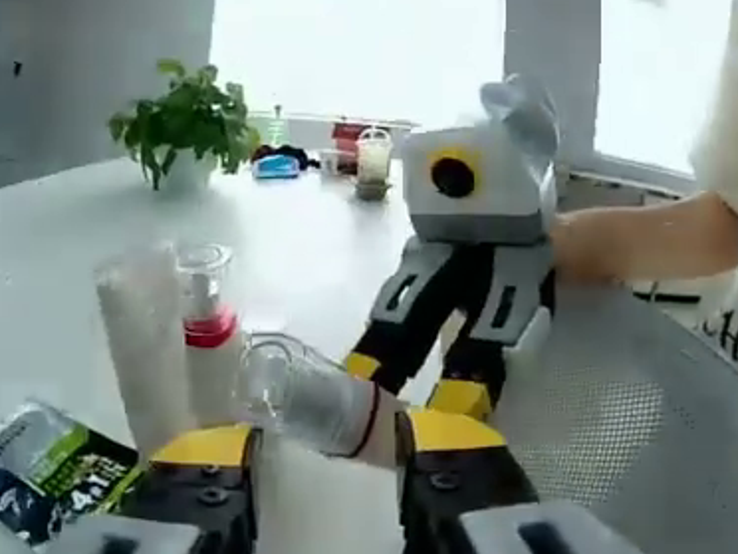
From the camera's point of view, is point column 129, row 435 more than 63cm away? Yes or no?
No.

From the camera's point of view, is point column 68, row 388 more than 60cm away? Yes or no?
No.

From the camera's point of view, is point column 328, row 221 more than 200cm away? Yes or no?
No.

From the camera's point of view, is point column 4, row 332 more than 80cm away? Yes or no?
No.

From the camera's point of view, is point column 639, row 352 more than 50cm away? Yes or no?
No.

